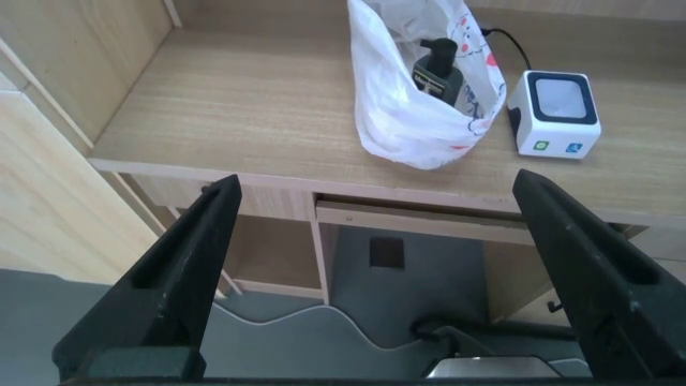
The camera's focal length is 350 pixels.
Distance, point (71, 263) to the scanner at (553, 113) in centimetres? Round it. 110 cm
distance from camera to point (214, 217) in centimetres? Round it. 11 cm
i need the depth for point (390, 271)
In centimetres, please. Round it. 116 cm
Of point (614, 39) and point (572, 104), which sits deeper in the scene? Point (614, 39)
Compute the depth of the scanner at (553, 113) in camera coordinates. In centimetres, please. Round it. 48 cm
Which would the camera see as farther away: point (139, 120) or point (71, 263)? Point (71, 263)
